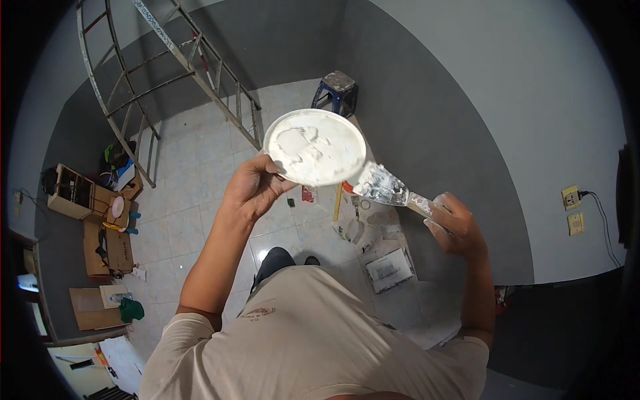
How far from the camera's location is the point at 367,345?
8.25 inches

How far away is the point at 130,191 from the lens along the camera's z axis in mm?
1356

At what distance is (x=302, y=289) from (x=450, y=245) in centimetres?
28.2

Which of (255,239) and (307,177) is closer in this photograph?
(307,177)

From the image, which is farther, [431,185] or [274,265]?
[431,185]

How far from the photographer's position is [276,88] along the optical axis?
1931 millimetres

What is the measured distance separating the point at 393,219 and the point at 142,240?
2384 millimetres

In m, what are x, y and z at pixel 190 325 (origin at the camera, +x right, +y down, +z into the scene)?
(-0.190, 0.188, 0.209)

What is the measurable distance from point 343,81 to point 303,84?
1.977 feet

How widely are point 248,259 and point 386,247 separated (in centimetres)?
111.6

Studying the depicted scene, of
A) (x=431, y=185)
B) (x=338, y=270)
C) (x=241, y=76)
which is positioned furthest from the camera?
(x=241, y=76)

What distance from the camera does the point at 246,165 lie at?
294 mm

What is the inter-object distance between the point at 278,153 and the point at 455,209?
0.320 meters

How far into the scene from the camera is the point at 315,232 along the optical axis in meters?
1.605

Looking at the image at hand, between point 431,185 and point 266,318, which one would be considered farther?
point 431,185

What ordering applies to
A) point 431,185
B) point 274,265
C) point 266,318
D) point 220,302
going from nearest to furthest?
1. point 266,318
2. point 220,302
3. point 274,265
4. point 431,185

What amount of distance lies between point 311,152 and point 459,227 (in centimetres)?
28.1

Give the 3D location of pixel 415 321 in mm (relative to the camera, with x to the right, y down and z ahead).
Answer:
(831, 1088, 1392)

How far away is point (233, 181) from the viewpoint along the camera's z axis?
29.1cm

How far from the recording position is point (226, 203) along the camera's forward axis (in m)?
0.289

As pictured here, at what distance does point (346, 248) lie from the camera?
4.949 feet

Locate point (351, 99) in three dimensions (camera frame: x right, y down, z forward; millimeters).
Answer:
(290, -902, 1728)

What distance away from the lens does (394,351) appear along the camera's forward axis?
200mm
